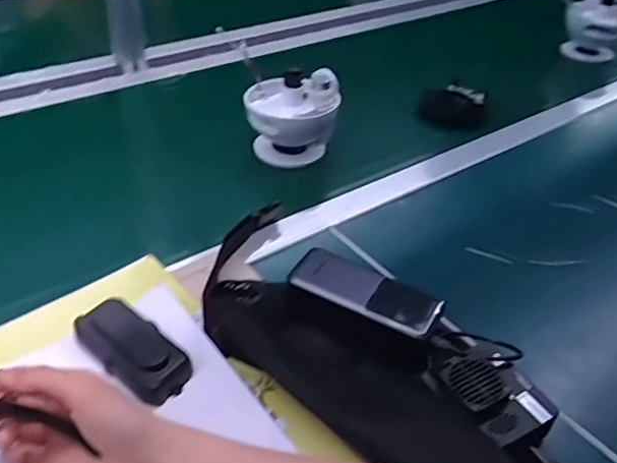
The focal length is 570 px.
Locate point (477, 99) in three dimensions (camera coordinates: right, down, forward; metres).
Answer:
(0.252, -0.198, 0.869)

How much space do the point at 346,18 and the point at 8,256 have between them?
956mm

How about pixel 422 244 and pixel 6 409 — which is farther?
pixel 422 244

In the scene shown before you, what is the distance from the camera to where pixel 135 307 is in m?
0.48

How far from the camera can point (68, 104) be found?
2.651ft

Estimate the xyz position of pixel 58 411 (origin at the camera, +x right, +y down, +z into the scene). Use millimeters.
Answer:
(-161, 116, 357)

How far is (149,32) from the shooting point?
5.722 ft

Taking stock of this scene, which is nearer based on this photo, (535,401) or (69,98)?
(535,401)

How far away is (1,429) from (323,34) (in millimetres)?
1263

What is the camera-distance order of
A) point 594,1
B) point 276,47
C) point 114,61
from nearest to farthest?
point 114,61, point 594,1, point 276,47

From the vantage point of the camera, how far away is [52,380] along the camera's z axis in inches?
13.70

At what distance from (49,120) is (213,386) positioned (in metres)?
0.54

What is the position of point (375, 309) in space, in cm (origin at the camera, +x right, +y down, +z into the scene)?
(5.4, 6.4, 46.7)

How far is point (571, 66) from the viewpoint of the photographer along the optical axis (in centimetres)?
118.9

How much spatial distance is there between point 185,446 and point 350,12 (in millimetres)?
1268

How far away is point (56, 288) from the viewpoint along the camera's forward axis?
2.831ft

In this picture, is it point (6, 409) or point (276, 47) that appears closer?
point (6, 409)

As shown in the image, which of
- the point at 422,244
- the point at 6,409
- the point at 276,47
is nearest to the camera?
the point at 6,409

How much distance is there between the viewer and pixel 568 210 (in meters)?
0.72

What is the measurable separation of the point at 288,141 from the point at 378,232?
0.538ft

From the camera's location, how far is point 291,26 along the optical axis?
1483mm

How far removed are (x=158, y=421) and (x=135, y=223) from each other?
577 millimetres

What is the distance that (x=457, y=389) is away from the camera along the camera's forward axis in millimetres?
422
